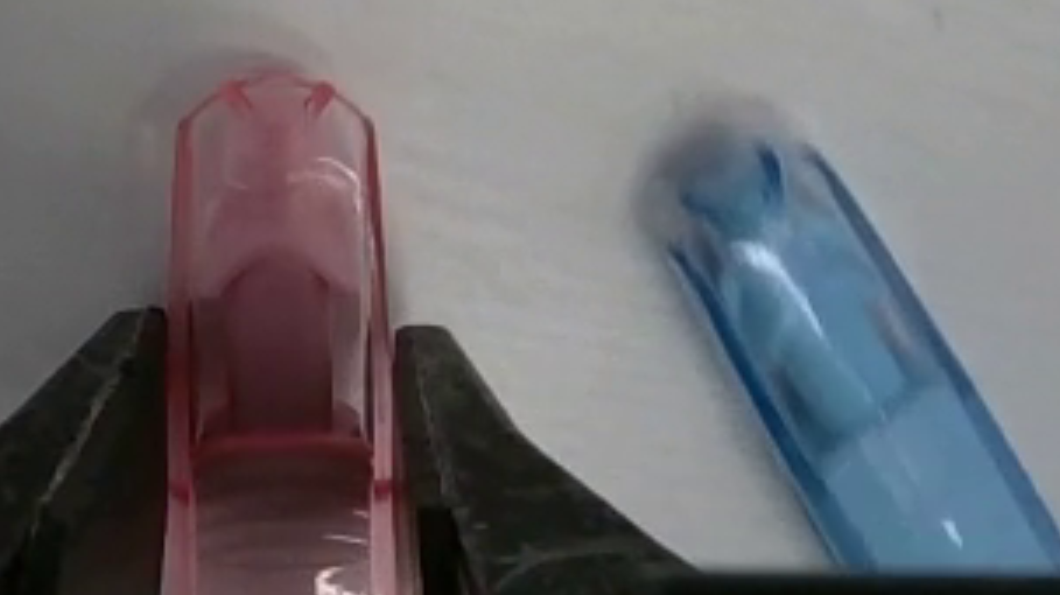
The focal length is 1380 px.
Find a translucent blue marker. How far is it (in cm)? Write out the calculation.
Position in the image: (900, 463)
Endpoints: (767, 425), (933, 327)
Span in the image = √((933 - 767)² + (425 - 327)²) = 193 px
Actual span ≈ 2.2 cm
Distance = focal length · actual span / span in the image = 1380 · 2.2 / 193 = 15.7 cm
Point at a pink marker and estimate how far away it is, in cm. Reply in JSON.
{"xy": [278, 344], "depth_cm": 13.9}
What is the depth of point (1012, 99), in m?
0.164
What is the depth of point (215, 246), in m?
0.139
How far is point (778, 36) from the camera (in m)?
0.154
